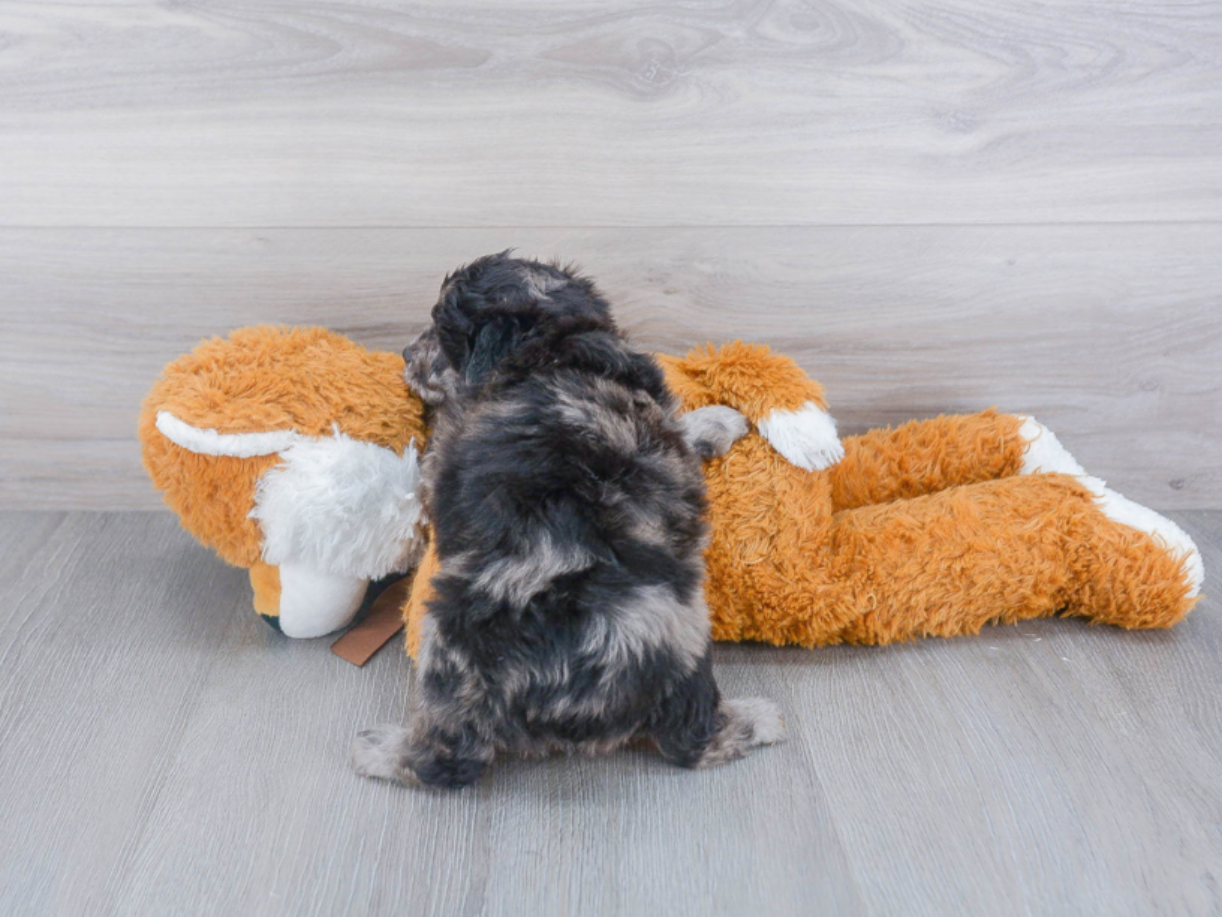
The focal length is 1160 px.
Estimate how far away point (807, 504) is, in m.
0.642
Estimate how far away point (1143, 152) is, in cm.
71.5
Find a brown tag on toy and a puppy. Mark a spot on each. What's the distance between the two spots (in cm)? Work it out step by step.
Brown tag on toy: pixel (375, 625), depth ≈ 69.0 cm
Puppy: pixel (557, 541), depth ≈ 54.5 cm
Gap in the image plane ≈ 12.4 cm
Depth gap = 69.0 - 54.5 = 14.5 cm
Total distance = √(gap in the image plane² + depth gap²) = √(12.4² + 14.5²) = 19.1 cm
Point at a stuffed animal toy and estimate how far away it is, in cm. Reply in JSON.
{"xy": [776, 501], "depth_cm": 63.6}
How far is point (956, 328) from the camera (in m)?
0.751
